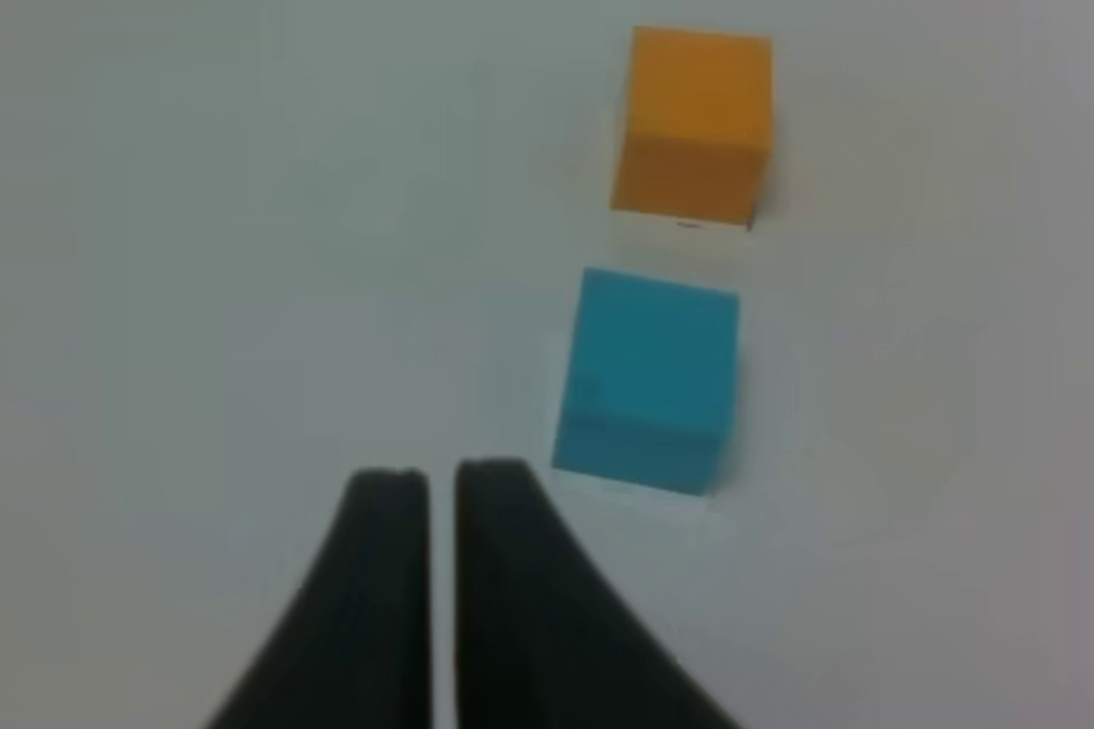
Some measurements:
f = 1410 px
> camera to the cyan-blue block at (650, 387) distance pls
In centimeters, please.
35.1 cm, roughly.
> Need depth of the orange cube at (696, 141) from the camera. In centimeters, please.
I'd estimate 39.3 cm.
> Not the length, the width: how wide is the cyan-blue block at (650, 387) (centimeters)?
That'd be about 4.0 cm.
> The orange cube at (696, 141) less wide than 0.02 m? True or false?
False
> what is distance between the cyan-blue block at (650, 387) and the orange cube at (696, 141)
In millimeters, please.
78 mm
